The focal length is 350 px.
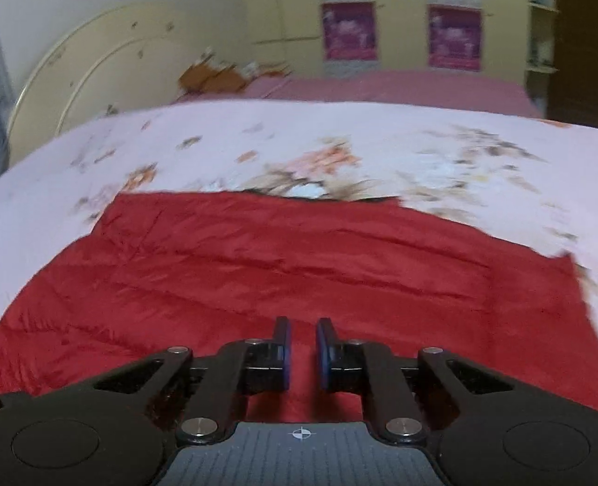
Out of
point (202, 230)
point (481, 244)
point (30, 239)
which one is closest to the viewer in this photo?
point (481, 244)

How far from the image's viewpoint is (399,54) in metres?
2.154

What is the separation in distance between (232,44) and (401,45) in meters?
1.179

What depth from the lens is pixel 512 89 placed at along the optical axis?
154.5 cm

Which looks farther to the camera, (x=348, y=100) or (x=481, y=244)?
(x=348, y=100)

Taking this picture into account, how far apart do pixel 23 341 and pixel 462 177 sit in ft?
1.653

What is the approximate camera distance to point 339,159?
464 millimetres

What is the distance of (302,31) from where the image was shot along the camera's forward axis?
2249 millimetres

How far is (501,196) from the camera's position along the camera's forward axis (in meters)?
0.368

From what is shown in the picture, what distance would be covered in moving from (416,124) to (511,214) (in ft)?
0.908

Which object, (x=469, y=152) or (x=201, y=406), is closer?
(x=201, y=406)

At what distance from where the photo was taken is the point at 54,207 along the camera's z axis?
487mm

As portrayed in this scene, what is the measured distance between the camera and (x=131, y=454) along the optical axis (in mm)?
48

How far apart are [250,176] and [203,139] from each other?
21.0 centimetres

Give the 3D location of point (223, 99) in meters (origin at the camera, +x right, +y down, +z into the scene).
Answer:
(-0.399, -0.756, 1.716)

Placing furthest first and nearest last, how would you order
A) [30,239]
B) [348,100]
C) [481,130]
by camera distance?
1. [348,100]
2. [481,130]
3. [30,239]

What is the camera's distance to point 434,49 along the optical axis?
2.044 meters

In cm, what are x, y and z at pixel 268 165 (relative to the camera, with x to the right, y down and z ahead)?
(-4.3, -10.8, 47.9)

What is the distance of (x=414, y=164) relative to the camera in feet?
1.444

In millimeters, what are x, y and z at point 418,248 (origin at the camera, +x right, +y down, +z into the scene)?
(92, 4, 261)

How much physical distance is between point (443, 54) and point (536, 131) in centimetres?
196.6

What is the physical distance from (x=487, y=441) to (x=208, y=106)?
82.1 centimetres

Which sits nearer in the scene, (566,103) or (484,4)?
(484,4)
